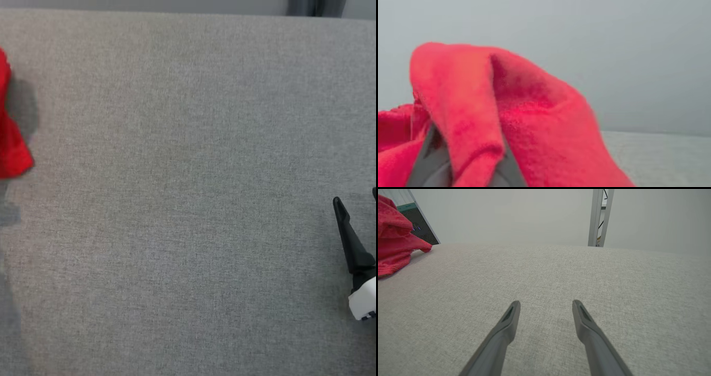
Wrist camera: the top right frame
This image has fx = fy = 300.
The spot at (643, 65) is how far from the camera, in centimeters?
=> Somewhere near 55.1 cm.
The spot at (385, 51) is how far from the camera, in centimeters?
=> Somewhere near 50.8 cm.
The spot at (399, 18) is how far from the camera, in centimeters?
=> Somewhere near 46.9 cm.
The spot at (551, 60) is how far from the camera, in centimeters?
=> Somewhere near 53.9 cm.
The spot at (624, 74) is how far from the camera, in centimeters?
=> Somewhere near 56.1 cm.
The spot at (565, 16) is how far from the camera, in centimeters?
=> Somewhere near 49.0 cm.
